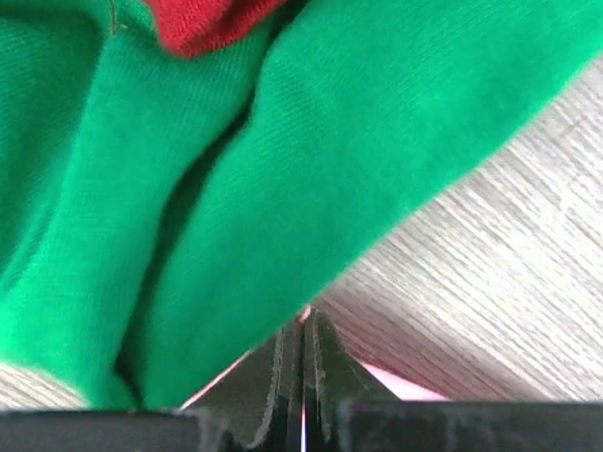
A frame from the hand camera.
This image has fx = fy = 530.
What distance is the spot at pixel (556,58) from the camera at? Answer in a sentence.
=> From the lens, the spot at pixel (556,58) is about 6.5 cm away.
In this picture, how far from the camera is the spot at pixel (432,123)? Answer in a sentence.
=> Along the camera's viewing axis, the spot at pixel (432,123) is 6.8 cm out.
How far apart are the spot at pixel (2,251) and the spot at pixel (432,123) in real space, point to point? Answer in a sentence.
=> The 3D distance between the spot at pixel (2,251) and the spot at pixel (432,123) comes to 6.3 cm.
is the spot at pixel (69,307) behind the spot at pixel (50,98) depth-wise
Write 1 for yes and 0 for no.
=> 0
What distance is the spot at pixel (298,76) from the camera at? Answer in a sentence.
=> By my estimate, the spot at pixel (298,76) is 7.5 cm from the camera.
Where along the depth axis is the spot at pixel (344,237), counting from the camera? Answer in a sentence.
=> The estimated depth of the spot at pixel (344,237) from the camera is 7.2 cm.
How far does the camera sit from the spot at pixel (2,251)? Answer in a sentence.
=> By my estimate, the spot at pixel (2,251) is 7.8 cm from the camera.
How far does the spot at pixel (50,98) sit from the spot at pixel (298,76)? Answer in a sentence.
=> The estimated distance from the spot at pixel (50,98) to the spot at pixel (298,76) is 4.2 cm.
